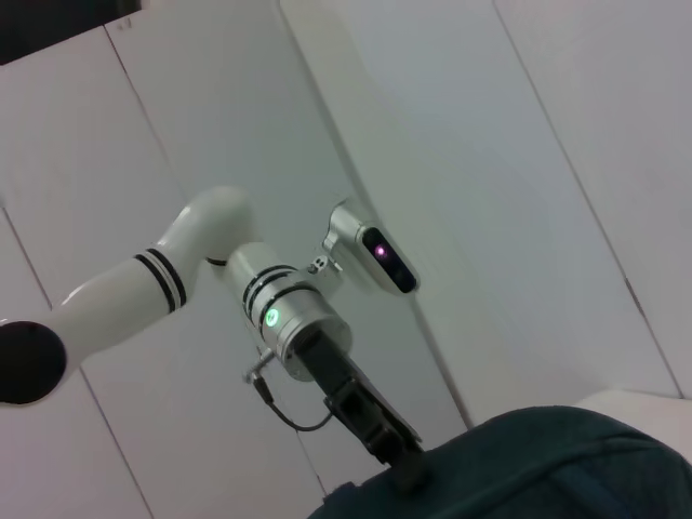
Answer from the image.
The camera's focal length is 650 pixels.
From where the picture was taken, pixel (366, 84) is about 118.0 centimetres away.
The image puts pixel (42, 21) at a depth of 378.7 centimetres.
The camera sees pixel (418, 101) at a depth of 100.6 centimetres.
